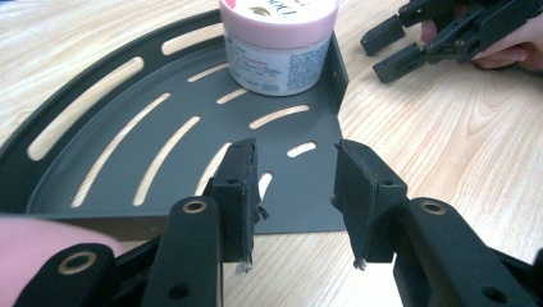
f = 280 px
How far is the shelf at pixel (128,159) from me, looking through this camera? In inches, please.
Roughly 8.1 in.
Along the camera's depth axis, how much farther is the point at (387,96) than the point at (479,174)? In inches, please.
Roughly 1.8 in.
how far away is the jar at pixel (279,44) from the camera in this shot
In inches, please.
Roughly 8.0 in.
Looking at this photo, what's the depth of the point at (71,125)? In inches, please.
Roughly 8.1 in.
